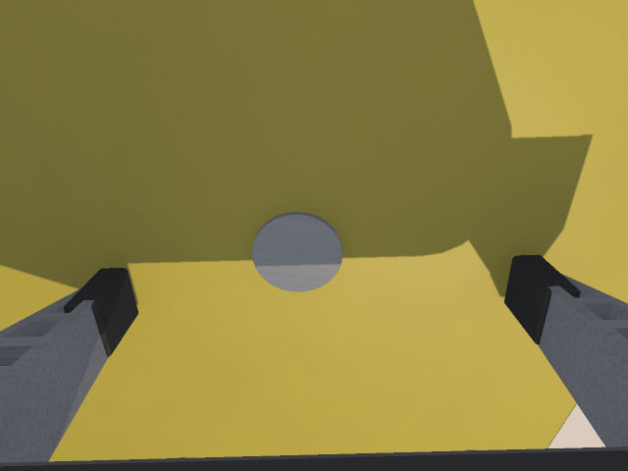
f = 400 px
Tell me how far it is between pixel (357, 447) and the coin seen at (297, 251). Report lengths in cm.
9.3 centimetres

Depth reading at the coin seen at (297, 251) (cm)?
11.2 centimetres

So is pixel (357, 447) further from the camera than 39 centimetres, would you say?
No

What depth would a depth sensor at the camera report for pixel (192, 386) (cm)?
14.1 centimetres

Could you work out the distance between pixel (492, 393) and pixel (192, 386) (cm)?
10.5 centimetres

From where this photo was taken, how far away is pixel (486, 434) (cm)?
15.3 centimetres

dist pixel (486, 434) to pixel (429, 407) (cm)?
2.8 centimetres

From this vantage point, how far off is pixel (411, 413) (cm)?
14.7 centimetres

